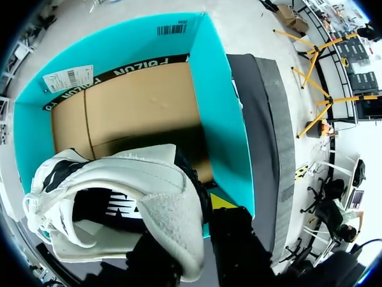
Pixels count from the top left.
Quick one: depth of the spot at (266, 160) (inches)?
About 12.3 in.
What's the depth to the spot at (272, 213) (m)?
About 0.332 m.
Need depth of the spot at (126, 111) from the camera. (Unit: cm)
About 24.9 cm.
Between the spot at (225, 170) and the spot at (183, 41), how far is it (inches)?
About 8.9 in.
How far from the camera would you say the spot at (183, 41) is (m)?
About 0.177 m.
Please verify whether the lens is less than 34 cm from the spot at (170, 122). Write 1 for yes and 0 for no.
1
